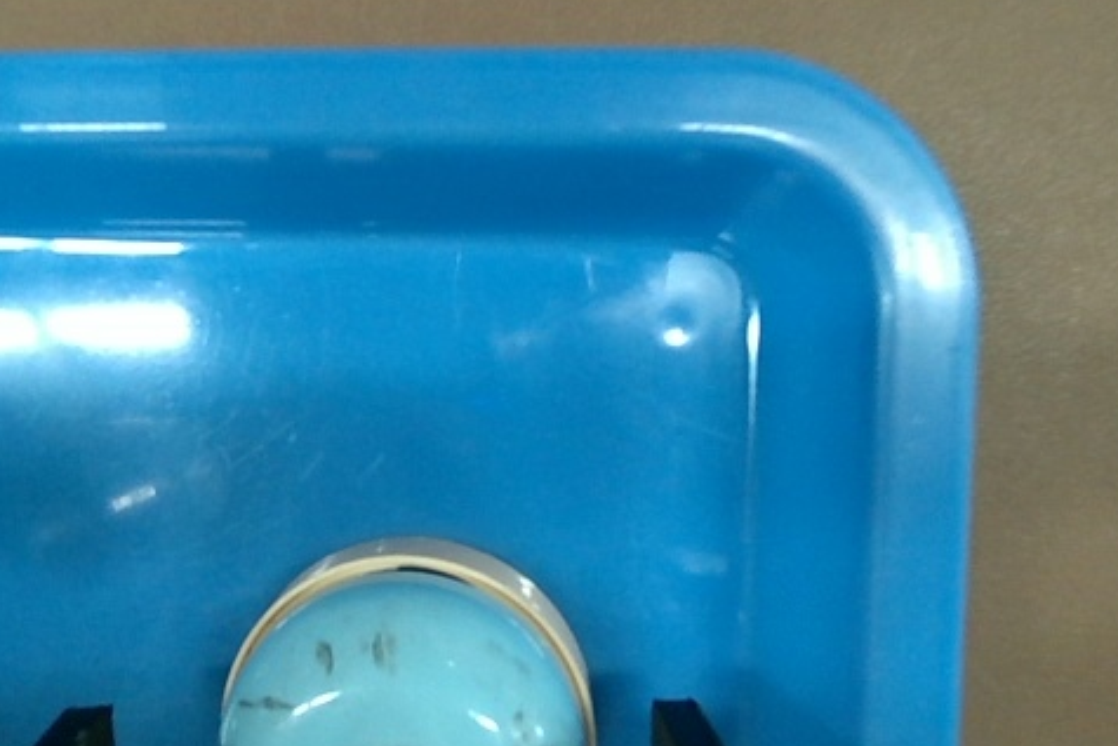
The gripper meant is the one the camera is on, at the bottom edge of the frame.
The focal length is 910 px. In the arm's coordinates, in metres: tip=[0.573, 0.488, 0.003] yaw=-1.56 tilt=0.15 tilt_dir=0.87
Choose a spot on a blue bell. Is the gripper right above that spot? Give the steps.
Blue bell: at (403, 742)
Where the gripper would land: (383, 718)
Error right in the picture: about 0.010 m
Error up in the picture: about 0.011 m (as if seen from straight overhead; perspective puts the point's pixel below the landing spot)
Picture right, in the arm's axes = (cos(yaw), sin(yaw)) = (cos(-1.56), sin(-1.56)) = (0.011, -1.000)
Picture up, in the arm's axes = (-sin(yaw), cos(yaw)) = (1.000, 0.011)
Move = error right * picture right + error up * picture up = 0.010 * (0.011, -1.000) + 0.011 * (1.000, 0.011) = (0.011, -0.010) m
New position = tip + move = (0.573, 0.488) + (0.011, -0.010) = (0.584, 0.478) m
Length of the move = sqrt(0.011^2 + (-0.010)^2) = 0.015 m
Lined up (within 0.02 m)? 0.015 < 0.02, so yes
